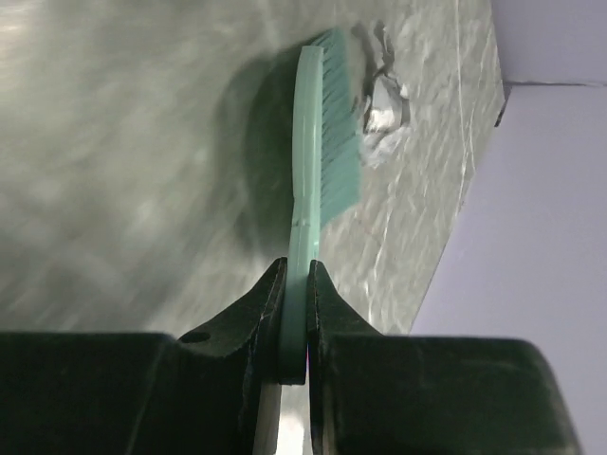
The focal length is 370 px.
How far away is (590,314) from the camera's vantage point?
0.40 metres

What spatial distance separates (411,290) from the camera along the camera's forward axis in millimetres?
427

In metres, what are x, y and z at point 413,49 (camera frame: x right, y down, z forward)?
(0.081, -0.138, 0.292)

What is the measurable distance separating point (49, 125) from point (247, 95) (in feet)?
0.29

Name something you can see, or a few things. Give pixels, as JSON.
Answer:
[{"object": "teal brush", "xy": [327, 142]}]

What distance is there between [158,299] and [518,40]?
1.684 feet

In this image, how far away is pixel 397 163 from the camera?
322mm

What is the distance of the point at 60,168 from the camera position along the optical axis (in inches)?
5.23

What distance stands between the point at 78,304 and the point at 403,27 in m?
0.27

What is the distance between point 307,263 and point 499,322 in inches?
15.96

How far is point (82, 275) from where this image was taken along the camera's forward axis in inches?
5.85

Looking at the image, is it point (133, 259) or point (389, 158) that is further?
point (389, 158)

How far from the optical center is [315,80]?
15.0cm

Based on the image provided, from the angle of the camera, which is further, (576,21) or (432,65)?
(576,21)

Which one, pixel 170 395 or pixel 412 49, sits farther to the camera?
pixel 412 49

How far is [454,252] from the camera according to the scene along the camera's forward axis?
1.653 ft

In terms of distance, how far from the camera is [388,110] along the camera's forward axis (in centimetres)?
27.8

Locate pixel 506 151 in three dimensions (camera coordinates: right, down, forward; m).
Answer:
(0.275, -0.104, 0.518)
